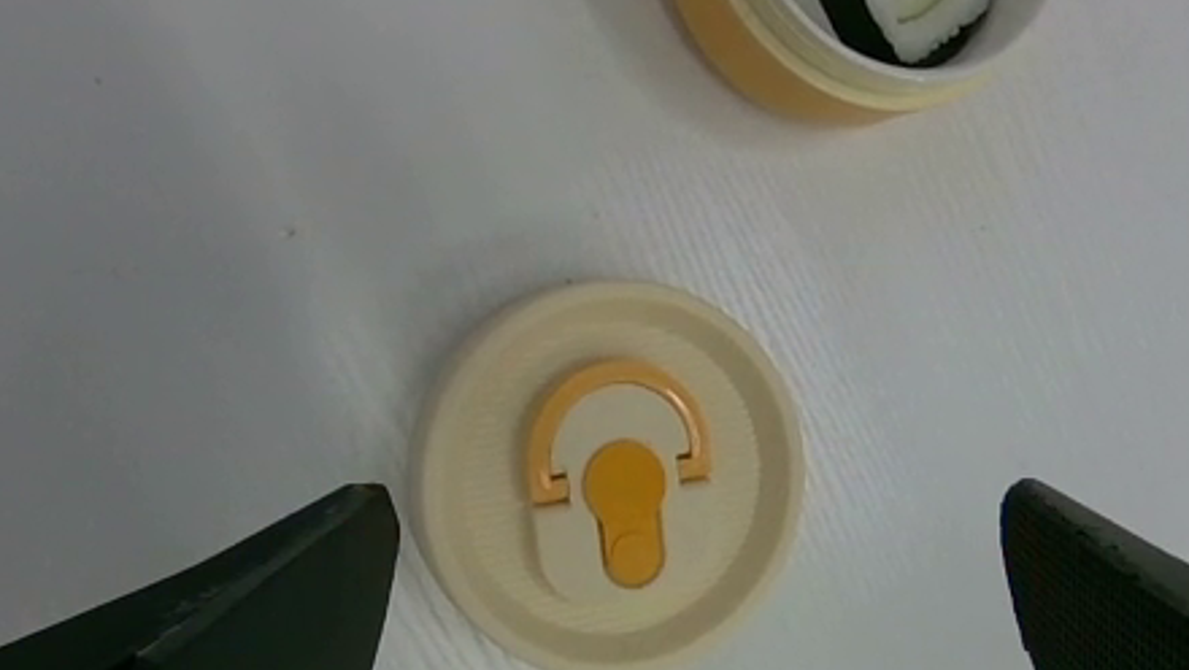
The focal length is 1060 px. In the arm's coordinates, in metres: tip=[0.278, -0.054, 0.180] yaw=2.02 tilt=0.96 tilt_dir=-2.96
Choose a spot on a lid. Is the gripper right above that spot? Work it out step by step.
Lid: at (609, 468)
Spot straight below the gripper: (503, 464)
Error right in the image ≈ 0.029 m
Error up in the image ≈ -0.002 m
Image right, in the arm's axes = (cos(yaw), sin(yaw)) = (cos(2.02), sin(2.02)) = (-0.434, 0.901)
Image up, in the arm's axes = (-sin(yaw), cos(yaw)) = (-0.901, -0.434)
Move = error right × image right + error up × image up = 0.029 × (-0.434, 0.901) + (-0.002) × (-0.901, -0.434) = (-0.011, 0.027) m
Goal = tip + move = (0.278, -0.054) + (-0.011, 0.027) = (0.267, -0.027) m
Length of the move = √((-0.011)² + 0.027²) = 0.029 m
Lined up (within 0.02 m)? 0.029 ≥ 0.02, so no
